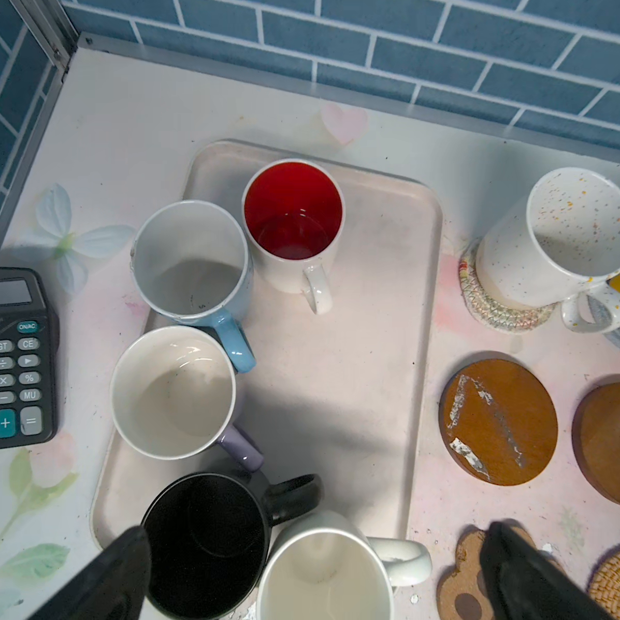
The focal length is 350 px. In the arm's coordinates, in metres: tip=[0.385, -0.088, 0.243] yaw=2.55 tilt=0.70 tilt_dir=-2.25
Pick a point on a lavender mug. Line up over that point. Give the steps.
Lavender mug: at (174, 391)
Spot straight below the gripper: (292, 457)
Error right in the image ≈ -0.109 m
Error up in the image ≈ 0.055 m
Image right, in the arm's axes = (cos(yaw), sin(yaw)) = (cos(2.55), sin(2.55)) = (-0.830, 0.558)
Image up, in the arm's axes = (-sin(yaw), cos(yaw)) = (-0.558, -0.830)
Move = error right × image right + error up × image up = -0.109 × (-0.830, 0.558) + 0.055 × (-0.558, -0.830) = (0.060, -0.106) m
Goal = tip + move = (0.385, -0.088) + (0.060, -0.106) = (0.445, -0.194) m
Length of the move = √(0.060² + (-0.106)²) = 0.122 m
Lined up to begin with (within 0.02 m)? 0.122 ≥ 0.02, so no
